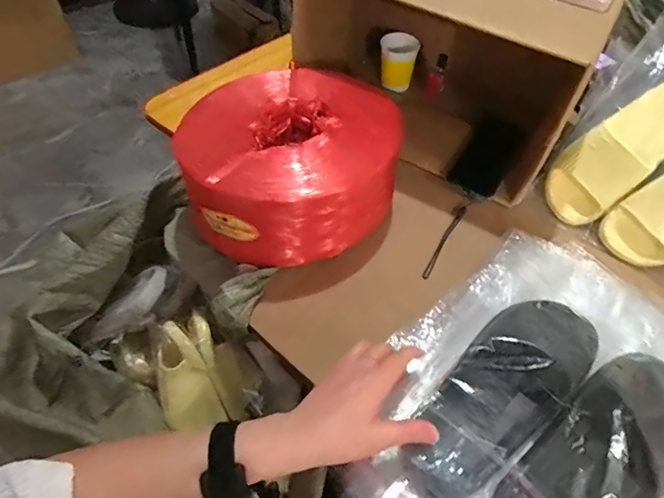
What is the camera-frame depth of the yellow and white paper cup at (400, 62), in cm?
84.7
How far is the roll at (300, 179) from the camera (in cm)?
62.0
